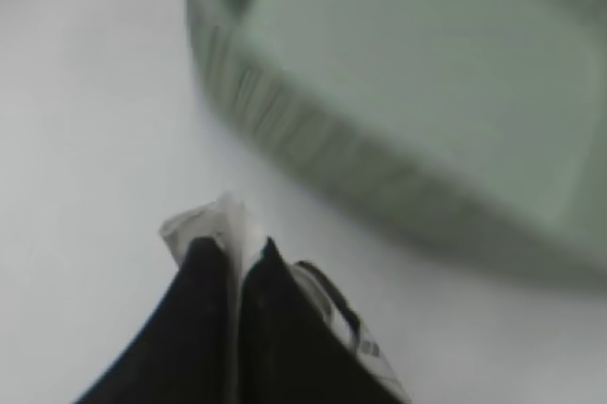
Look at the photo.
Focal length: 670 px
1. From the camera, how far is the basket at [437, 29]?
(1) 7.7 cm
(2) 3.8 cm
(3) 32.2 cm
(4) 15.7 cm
(3)
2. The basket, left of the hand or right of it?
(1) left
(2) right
(2)
